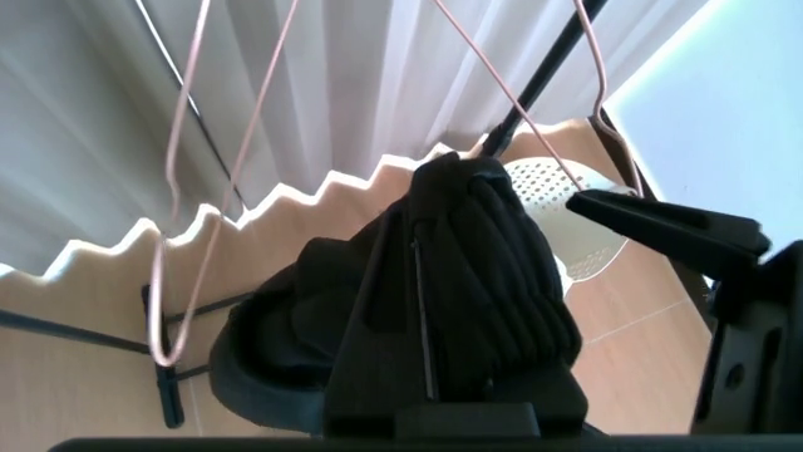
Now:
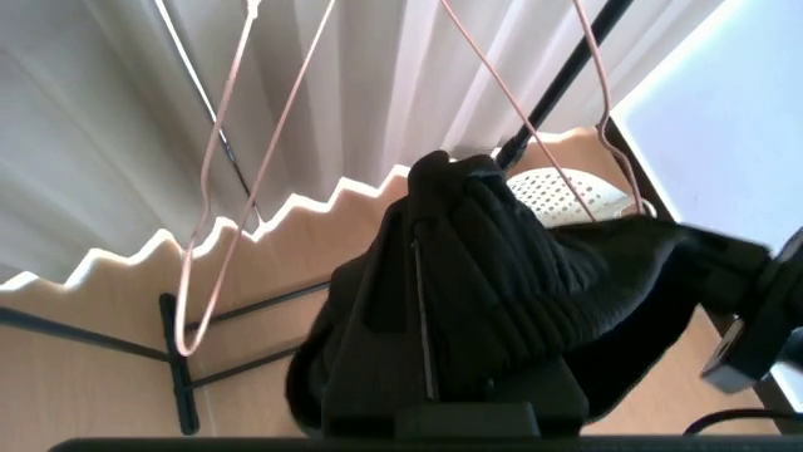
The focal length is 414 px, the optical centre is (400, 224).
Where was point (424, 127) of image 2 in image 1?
[412, 115]
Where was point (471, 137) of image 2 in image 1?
[458, 122]
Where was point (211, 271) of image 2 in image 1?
[194, 260]
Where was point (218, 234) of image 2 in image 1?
[202, 221]
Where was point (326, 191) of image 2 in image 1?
[313, 183]
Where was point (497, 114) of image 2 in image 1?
[485, 99]
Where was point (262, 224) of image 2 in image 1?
[247, 211]
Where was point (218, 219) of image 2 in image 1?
[202, 205]
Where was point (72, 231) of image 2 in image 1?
[49, 222]
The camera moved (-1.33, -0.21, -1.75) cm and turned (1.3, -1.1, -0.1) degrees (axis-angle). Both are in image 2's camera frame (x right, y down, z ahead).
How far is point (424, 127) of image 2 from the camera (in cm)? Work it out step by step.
In image 1: (412, 115)
Lens distortion: small
With the camera's turn undone = (412, 115) rotated by (-1.3, 1.1, 0.1) degrees = (420, 125)
Parallax in x = 420 - 424 = -4 px, too small to triangulate
Estimated depth ~ 128.1 cm
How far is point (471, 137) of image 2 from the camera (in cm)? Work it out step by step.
In image 1: (458, 122)
Lens distortion: small
With the camera's turn undone = (458, 122) rotated by (-1.3, 1.1, 0.1) degrees = (466, 132)
Parallax in x = 466 - 471 = -5 px, too small to triangulate
Estimated depth ~ 141.1 cm
